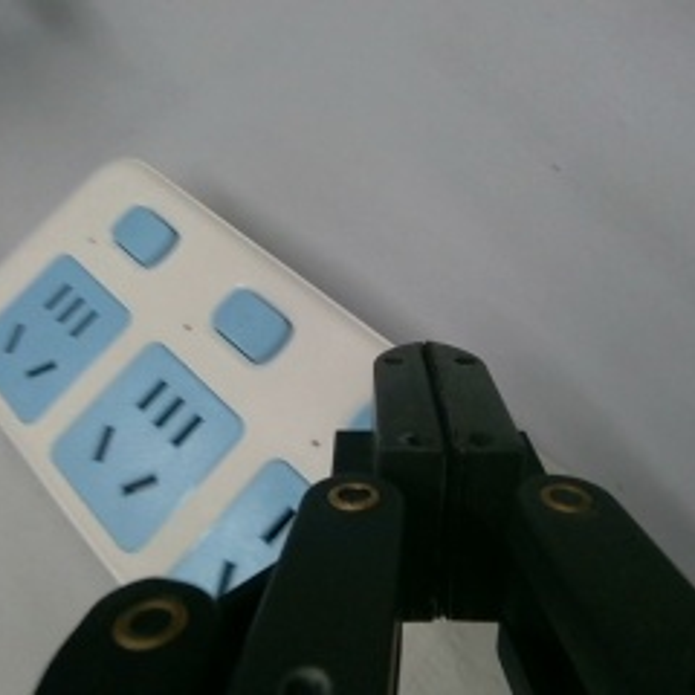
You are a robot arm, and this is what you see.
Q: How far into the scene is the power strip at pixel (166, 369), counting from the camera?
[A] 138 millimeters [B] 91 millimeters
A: [A]
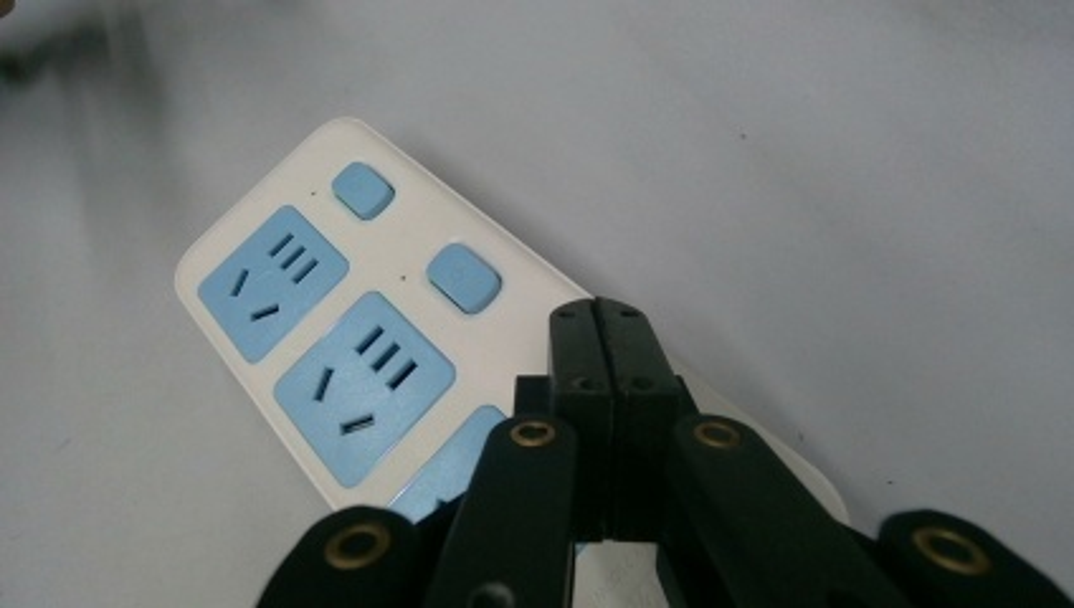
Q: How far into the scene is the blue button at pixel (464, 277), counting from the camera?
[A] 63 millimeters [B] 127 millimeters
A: [B]
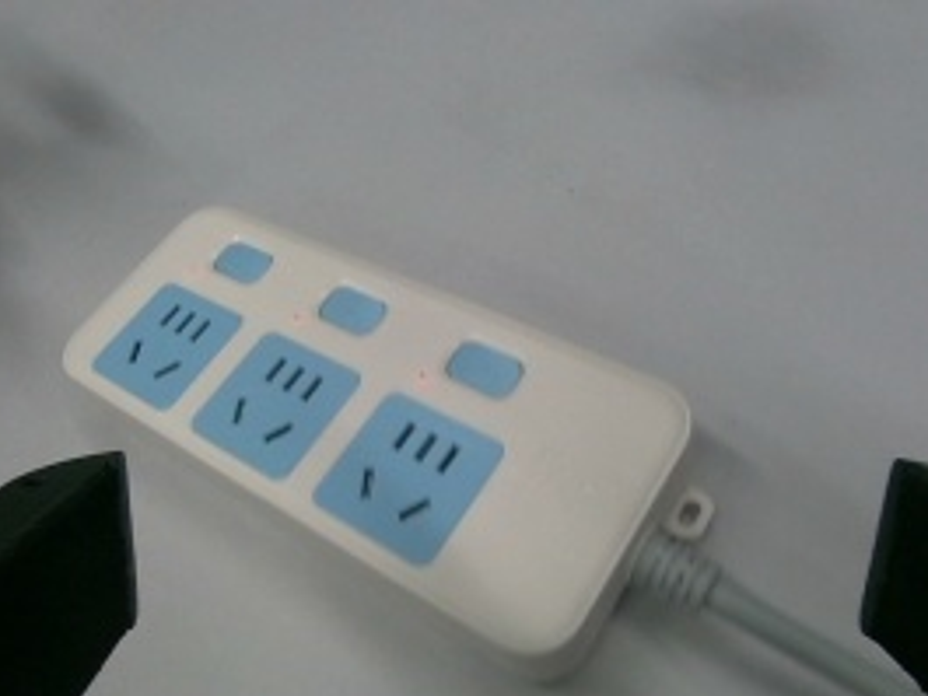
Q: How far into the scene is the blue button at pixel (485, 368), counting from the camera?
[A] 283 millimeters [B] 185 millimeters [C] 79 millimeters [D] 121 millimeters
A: [B]
